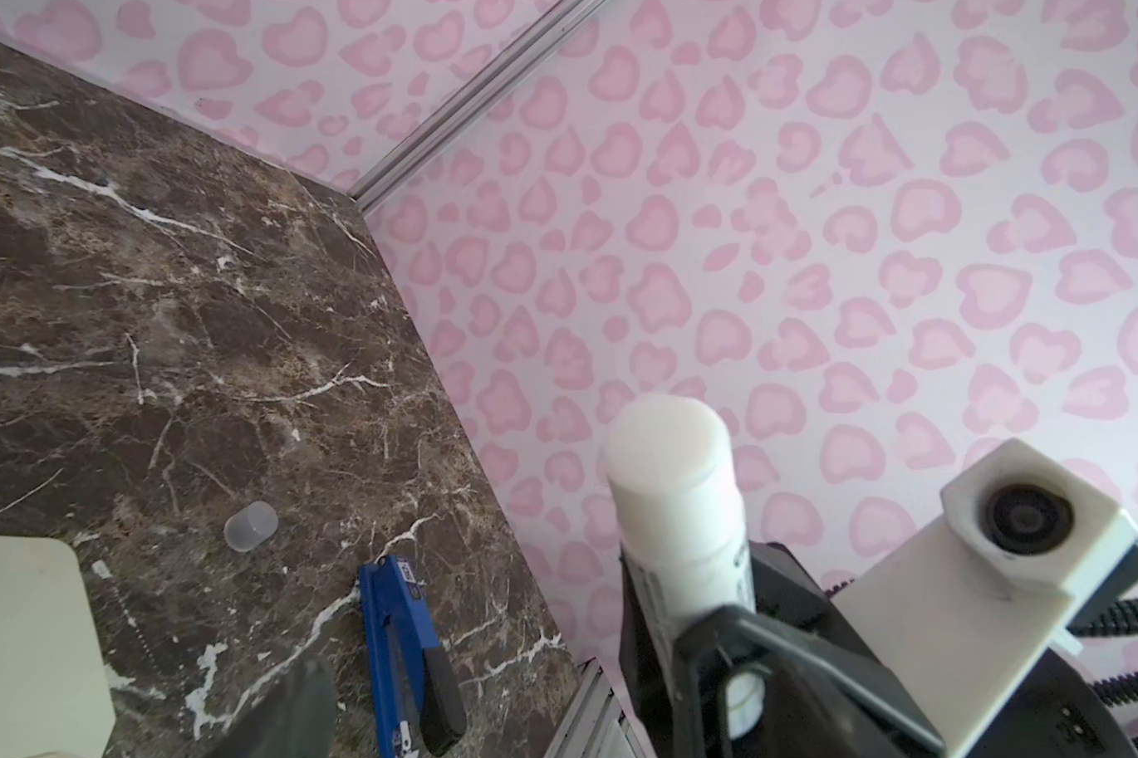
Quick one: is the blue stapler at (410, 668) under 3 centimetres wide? No.
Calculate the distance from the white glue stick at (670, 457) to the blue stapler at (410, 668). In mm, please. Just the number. 404
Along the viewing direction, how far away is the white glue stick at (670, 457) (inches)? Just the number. 3.9
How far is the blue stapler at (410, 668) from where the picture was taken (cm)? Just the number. 42.8
